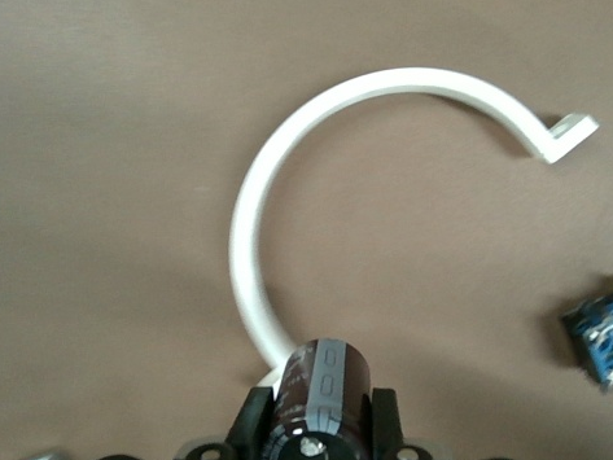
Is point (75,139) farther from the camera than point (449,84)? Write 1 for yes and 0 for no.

1

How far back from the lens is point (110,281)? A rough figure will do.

From where the picture was taken, point (110,281) is about 252 mm away.

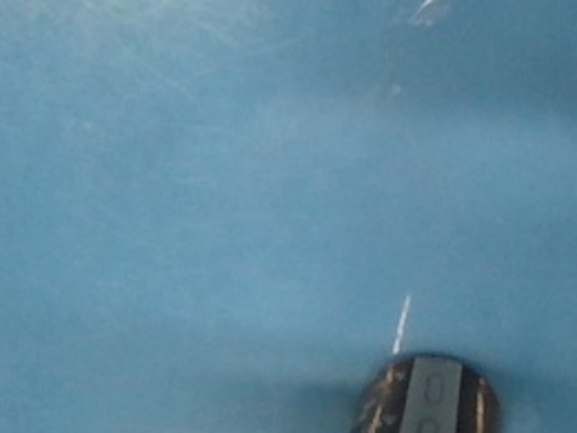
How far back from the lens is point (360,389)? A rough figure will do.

From where the picture was taken, point (360,389) is about 179 mm away.

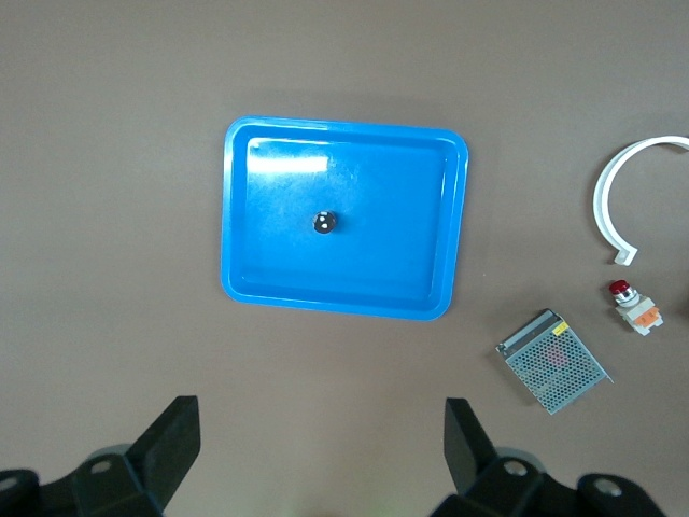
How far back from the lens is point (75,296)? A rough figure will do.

From where the picture was taken, point (75,296) is about 662 mm away.

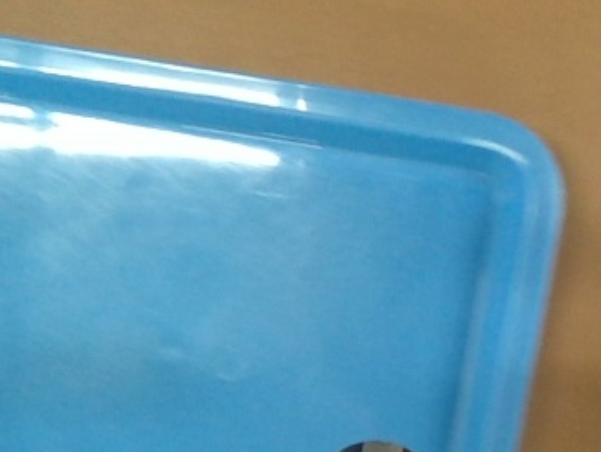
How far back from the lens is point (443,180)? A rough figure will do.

From where the picture was taken, point (443,180) is about 330 mm away.

